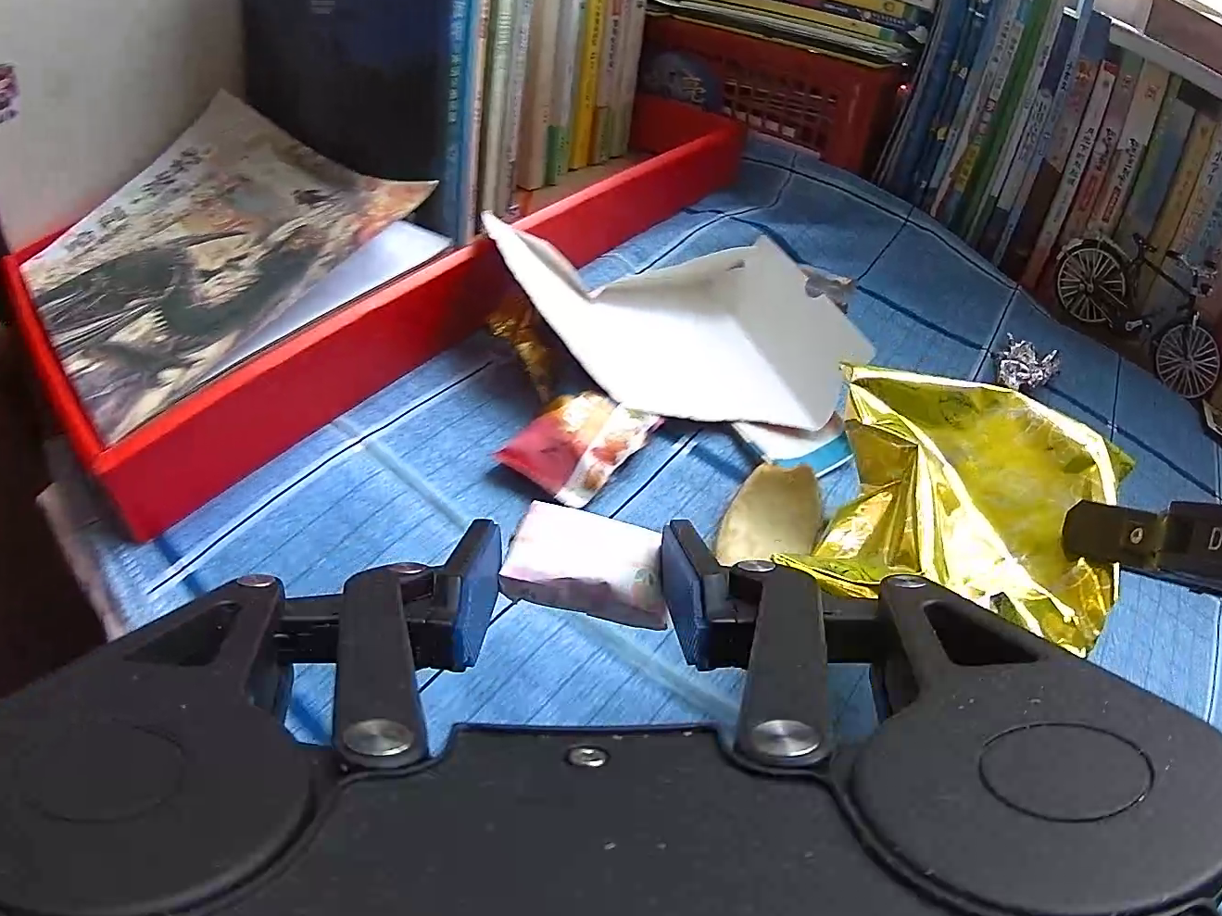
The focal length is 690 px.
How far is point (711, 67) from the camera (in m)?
0.539
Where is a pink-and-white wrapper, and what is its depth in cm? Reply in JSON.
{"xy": [587, 559], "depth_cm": 13.8}
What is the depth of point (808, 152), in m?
0.520
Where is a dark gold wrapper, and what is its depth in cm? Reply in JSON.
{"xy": [522, 339], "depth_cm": 33.5}
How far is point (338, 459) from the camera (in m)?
0.298
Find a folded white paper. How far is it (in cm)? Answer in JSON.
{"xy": [702, 334], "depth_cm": 38.7}
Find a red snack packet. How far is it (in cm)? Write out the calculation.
Location: (583, 445)
Opposite edges: (547, 410), (613, 473)
Size in the image = √((613 - 547)² + (473 - 410)²) = 91 px
True size ≈ 4.1 cm
Depth = focal length × true size / size in the image = 690 × 4.1 / 91 = 31.1 cm
